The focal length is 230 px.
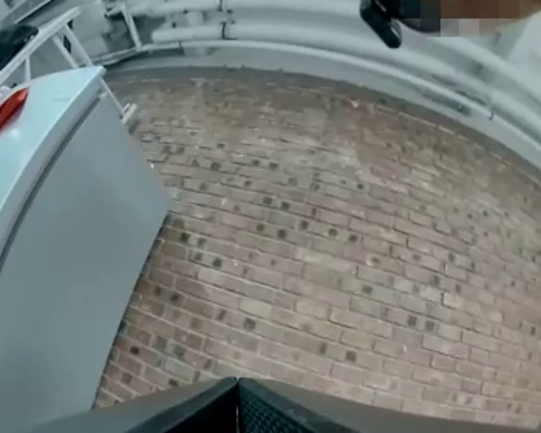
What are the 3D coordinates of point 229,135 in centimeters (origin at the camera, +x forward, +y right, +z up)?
(109.1, -18.3, 38.5)

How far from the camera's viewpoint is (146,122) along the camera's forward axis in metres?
1.163

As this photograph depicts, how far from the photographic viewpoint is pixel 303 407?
68 millimetres

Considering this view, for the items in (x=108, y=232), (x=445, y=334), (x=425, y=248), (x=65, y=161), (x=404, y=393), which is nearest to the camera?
(x=65, y=161)

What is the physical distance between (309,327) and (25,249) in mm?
791

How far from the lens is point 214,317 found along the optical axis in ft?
2.343

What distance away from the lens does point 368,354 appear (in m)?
0.670

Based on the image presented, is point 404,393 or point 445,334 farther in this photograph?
point 445,334

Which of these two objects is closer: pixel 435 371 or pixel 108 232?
pixel 108 232

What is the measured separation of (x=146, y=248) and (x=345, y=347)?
2.469 ft

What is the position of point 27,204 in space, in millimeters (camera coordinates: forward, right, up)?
(297, -435, 47)

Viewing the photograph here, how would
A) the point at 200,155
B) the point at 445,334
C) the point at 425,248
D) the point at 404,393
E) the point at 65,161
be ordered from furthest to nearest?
the point at 200,155 → the point at 425,248 → the point at 445,334 → the point at 404,393 → the point at 65,161

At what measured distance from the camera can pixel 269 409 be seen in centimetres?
6.9

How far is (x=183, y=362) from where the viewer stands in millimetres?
637

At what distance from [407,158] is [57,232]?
1304mm

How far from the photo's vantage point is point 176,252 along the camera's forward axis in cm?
81.9

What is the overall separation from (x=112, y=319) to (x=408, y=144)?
56.83 inches

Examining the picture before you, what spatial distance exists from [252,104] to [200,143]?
354 millimetres

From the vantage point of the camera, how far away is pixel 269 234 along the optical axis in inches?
33.82

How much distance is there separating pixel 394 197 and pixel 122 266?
104.5cm

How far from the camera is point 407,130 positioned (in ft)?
3.746

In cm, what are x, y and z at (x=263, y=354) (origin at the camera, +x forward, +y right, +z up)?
(66.3, -1.1, -43.9)
